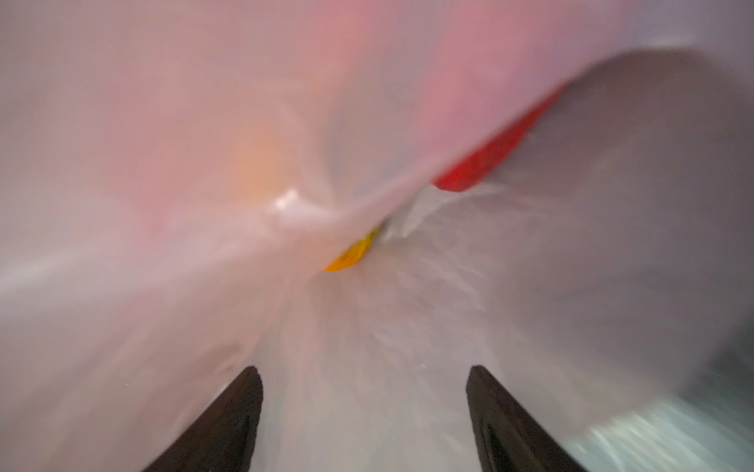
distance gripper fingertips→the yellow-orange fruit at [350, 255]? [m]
From the end effector fingertips to the yellow-orange fruit at [350, 255] it is 0.105 m.
